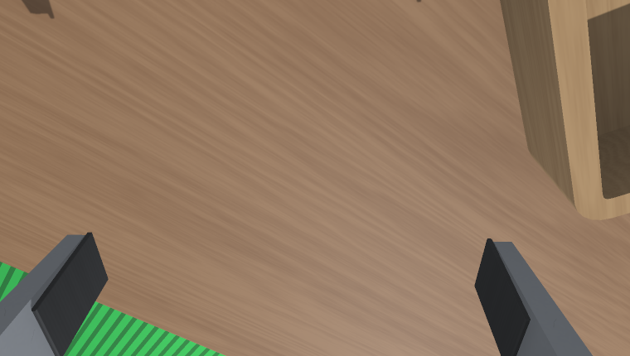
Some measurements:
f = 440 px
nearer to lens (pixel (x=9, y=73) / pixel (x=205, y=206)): Pixel (x=9, y=73).
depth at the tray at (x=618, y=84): 14 centimetres.
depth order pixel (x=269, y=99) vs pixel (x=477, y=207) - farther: Pixel (x=477, y=207).
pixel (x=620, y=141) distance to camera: 14 centimetres.
